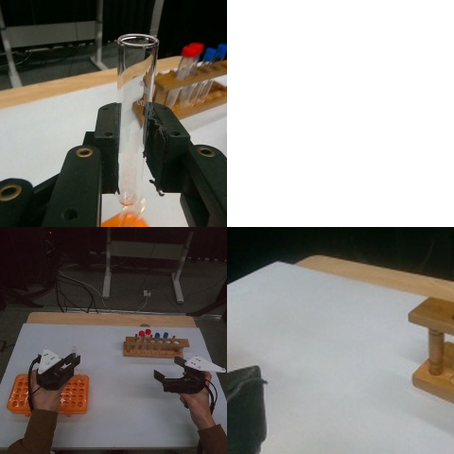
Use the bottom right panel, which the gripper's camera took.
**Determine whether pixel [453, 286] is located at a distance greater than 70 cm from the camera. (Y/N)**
N

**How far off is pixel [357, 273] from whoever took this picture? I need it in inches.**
I'd estimate 24.6 in.

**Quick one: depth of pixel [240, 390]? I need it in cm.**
7.5 cm.

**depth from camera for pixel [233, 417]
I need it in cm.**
Somewhere near 7.2 cm.

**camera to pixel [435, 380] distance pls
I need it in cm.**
Approximately 29.4 cm.

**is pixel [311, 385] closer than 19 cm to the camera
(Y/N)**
N

